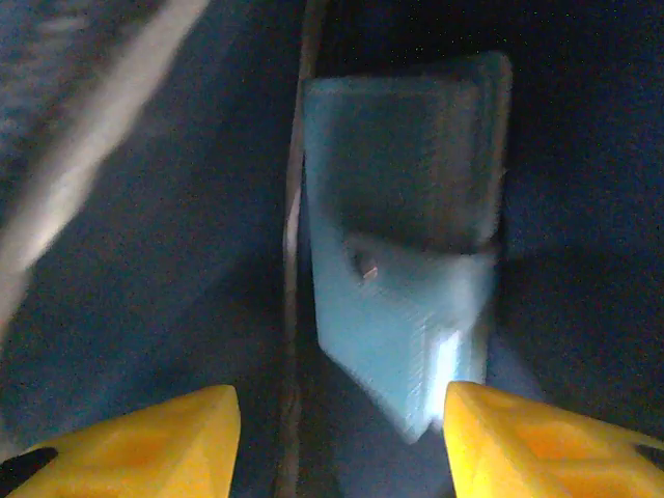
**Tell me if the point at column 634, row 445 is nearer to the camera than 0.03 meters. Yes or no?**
no

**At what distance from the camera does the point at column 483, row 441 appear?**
0.07 meters

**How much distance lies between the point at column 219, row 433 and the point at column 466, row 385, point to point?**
0.05 meters

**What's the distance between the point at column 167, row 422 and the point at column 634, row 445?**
0.08 meters

